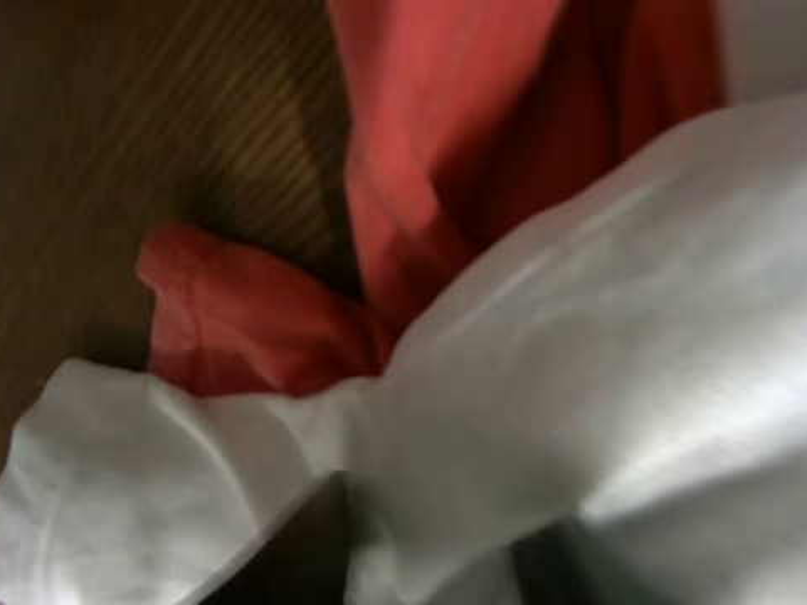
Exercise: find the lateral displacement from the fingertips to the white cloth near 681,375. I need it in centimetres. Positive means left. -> -3.2
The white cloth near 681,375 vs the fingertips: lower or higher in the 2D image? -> higher
